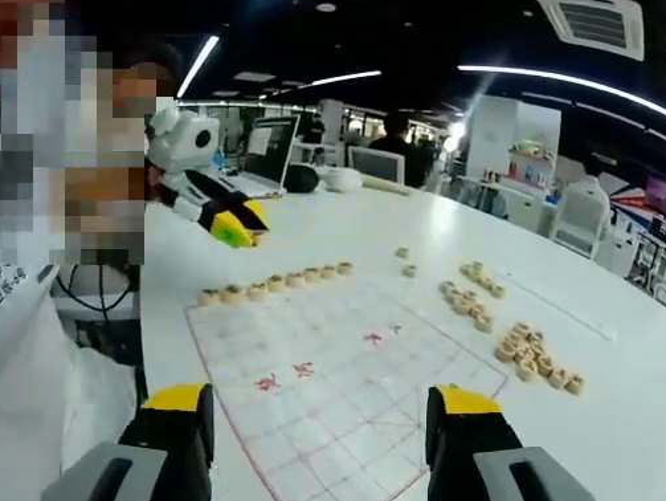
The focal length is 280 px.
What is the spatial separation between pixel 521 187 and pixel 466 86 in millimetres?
2508

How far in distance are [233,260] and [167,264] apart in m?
0.110

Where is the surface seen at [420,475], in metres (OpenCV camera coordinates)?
(0.065, 0.159, 0.144)

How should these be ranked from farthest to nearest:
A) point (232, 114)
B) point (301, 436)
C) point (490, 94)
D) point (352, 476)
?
point (232, 114) > point (490, 94) > point (301, 436) > point (352, 476)

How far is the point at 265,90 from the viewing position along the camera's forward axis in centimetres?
513.8

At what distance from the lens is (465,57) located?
3.194 m

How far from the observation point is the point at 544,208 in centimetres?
246.7

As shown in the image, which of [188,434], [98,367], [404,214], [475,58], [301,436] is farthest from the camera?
[475,58]

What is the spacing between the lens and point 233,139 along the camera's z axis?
16.818 ft

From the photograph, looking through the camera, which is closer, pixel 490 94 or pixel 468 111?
pixel 490 94

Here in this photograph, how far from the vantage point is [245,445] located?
157 mm

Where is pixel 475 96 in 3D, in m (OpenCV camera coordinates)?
(2.783, -2.975, 4.269)

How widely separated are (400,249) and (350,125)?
5.353m

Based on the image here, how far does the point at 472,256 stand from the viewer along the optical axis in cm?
55.5

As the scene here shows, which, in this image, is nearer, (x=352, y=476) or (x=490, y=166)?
(x=352, y=476)

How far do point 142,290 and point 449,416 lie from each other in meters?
0.376

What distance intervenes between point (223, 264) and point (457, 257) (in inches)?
17.62

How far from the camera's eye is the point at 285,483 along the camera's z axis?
0.135 meters

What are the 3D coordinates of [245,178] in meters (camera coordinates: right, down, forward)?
(-0.338, -0.284, 1.027)

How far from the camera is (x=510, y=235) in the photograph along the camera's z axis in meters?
0.776

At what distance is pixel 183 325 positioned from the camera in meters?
0.266

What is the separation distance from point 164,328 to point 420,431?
0.894 feet

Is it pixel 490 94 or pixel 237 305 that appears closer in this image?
pixel 237 305
